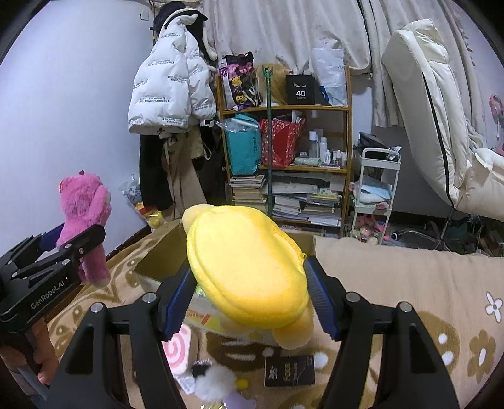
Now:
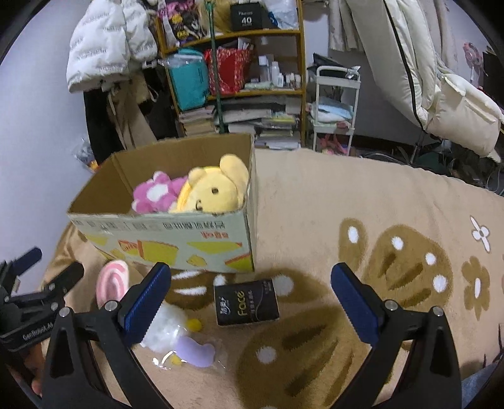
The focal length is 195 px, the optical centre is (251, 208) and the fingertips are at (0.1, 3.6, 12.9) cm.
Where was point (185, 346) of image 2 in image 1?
[233, 399]
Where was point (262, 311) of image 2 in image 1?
[302, 378]
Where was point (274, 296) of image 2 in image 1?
[313, 368]
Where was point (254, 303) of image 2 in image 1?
[297, 372]
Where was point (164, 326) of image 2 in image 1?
[216, 382]
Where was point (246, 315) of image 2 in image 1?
[290, 381]
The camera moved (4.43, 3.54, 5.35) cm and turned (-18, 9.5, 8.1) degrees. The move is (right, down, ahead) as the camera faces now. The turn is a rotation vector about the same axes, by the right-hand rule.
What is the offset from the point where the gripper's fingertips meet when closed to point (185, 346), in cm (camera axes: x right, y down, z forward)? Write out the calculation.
Same point in image 1: (233, 399)
Lens distortion: too large to triangulate
Depth ≈ 15.1 cm
Right of the camera ≈ -6.6 cm
Down from the camera ≈ 13.8 cm
Offset = (right, down, depth) − fingertips = (-6.6, 13.8, 15.1) − (0.1, 3.6, 12.9) = (-6.7, 10.2, 2.2) cm
Would closing now pinch that exact spot? no
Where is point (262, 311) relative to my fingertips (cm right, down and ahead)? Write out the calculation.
Same point in image 1: (302, 378)
Lens distortion: too large to triangulate
Depth ≈ 17.4 cm
Right of the camera ≈ 1.1 cm
Down from the camera ≈ 10.2 cm
Offset = (right, down, depth) − fingertips = (1.1, 10.2, 17.4) − (0.1, 3.6, 12.9) = (1.0, 6.6, 4.5) cm
Would closing now pinch that exact spot? no
